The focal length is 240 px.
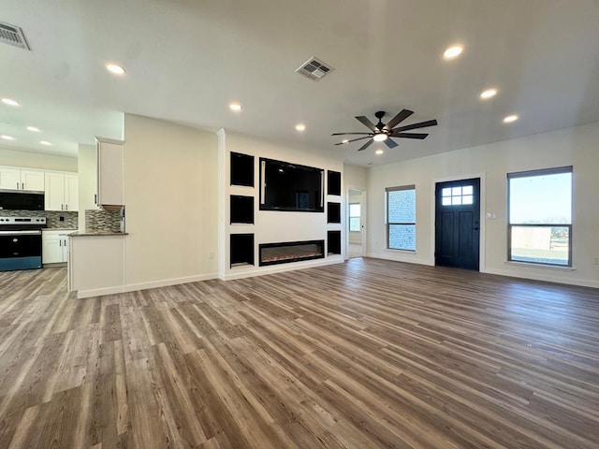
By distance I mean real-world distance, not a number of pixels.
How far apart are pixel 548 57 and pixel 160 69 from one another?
433 cm

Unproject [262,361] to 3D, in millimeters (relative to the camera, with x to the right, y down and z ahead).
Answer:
(-308, 1143, 2002)

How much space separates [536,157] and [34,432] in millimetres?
7664

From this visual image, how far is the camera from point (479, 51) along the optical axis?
2.50 m

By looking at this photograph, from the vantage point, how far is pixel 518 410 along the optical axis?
147 cm

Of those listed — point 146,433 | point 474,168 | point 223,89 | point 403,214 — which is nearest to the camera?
point 146,433

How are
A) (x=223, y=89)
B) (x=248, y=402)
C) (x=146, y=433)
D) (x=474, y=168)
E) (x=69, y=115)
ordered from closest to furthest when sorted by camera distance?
(x=146, y=433), (x=248, y=402), (x=223, y=89), (x=69, y=115), (x=474, y=168)

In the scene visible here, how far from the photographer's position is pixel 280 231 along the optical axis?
5.62 m

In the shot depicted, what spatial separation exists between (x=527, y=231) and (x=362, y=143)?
3.95 meters

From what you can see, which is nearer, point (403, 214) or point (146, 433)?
point (146, 433)

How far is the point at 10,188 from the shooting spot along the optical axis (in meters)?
5.64

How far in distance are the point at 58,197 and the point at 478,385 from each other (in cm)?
889

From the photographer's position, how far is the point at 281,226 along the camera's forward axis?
18.5ft

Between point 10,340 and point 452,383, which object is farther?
point 10,340

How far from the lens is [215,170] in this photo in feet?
16.2

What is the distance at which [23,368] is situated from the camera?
1.90m

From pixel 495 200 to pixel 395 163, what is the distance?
8.98 feet

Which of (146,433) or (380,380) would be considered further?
(380,380)

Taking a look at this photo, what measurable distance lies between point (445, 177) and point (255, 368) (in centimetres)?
640

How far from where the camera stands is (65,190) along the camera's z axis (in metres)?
6.29

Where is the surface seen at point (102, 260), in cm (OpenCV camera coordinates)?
(-313, 57, 381)

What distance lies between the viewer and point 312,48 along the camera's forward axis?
2467 mm

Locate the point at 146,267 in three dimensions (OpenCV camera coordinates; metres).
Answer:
(-2.66, 0.76, 4.18)
